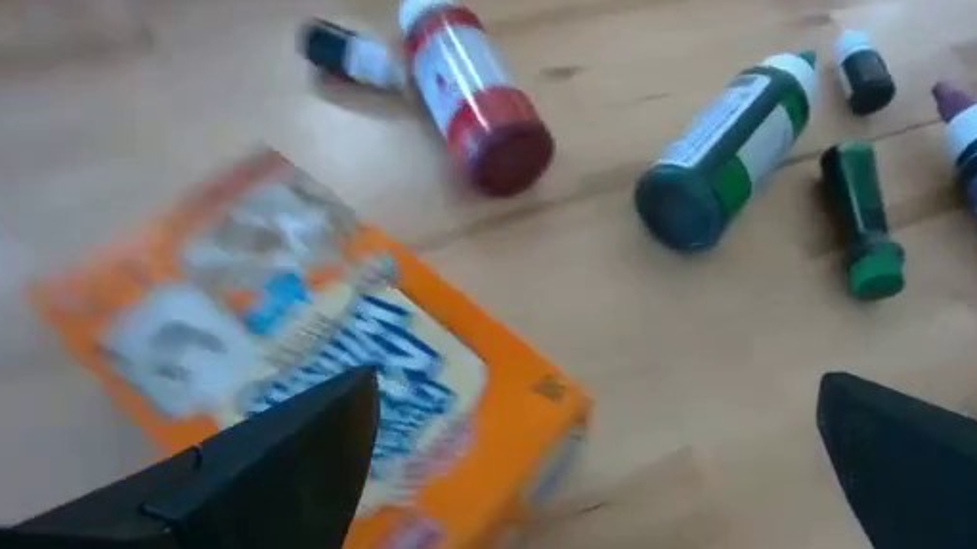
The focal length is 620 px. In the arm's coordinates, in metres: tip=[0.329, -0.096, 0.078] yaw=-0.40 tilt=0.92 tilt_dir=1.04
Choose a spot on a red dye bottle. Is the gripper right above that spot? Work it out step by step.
Red dye bottle: pixel (486, 117)
Where the gripper would land: (559, 463)
Gap right in the image ~ -0.022 m
Gap up in the image ~ 0.120 m
Image right, in the arm's axes = (cos(yaw), sin(yaw)) = (cos(-0.40), sin(-0.40)) = (0.921, -0.389)
Image up, in the arm's axes = (-sin(yaw), cos(yaw)) = (0.389, 0.921)
Move = gap right * image right + gap up * image up = -0.022 * (0.921, -0.389) + 0.120 * (0.389, 0.921) = (0.026, 0.119) m
Goal = tip + move = (0.329, -0.096) + (0.026, 0.119) = (0.355, 0.023) m
Distance to move = sqrt(0.026**2 + 0.119**2) = 0.122 m
Lined up (within 0.02 m)? 0.122 >= 0.02, so no
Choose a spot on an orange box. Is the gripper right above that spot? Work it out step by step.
Orange box: pixel (260, 293)
Where the gripper would land: (559, 463)
Gap right in the image ~ -0.075 m
Gap up in the image ~ 0.038 m
Image right, in the arm's axes = (cos(yaw), sin(yaw)) = (cos(-0.40), sin(-0.40)) = (0.921, -0.389)
Image up, in the arm's axes = (-sin(yaw), cos(yaw)) = (0.389, 0.921)
Move = gap right * image right + gap up * image up = -0.075 * (0.921, -0.389) + 0.038 * (0.389, 0.921) = (-0.054, 0.064) m
Goal = tip + move = (0.329, -0.096) + (-0.054, 0.064) = (0.275, -0.032) m
Distance to move = sqrt((-0.054)**2 + 0.064**2) = 0.084 m
Lined up (within 0.02 m)? 0.084 >= 0.02, so no
